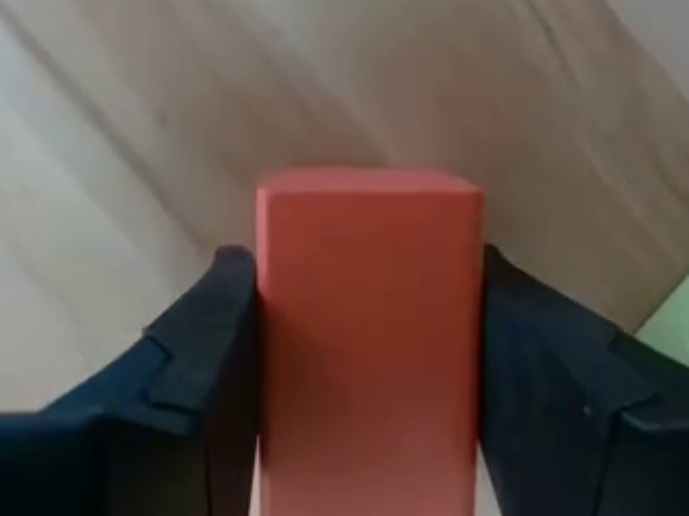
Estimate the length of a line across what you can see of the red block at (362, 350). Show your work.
Real size ~ 2.8 cm
Edges: (266, 350), (479, 350)
Size in the image = 479 - 266 = 213 px
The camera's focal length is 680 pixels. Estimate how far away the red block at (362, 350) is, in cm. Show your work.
Depth = focal length * real size / size in the image = 680 * 2.8 / 213 = 8.9 cm
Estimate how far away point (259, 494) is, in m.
0.092
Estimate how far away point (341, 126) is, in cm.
11.5
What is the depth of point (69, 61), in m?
0.116
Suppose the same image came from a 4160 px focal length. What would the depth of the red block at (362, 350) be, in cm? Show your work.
Depth = focal length * real size / size in the image = 4160 * 2.8 / 213 = 54.7 cm
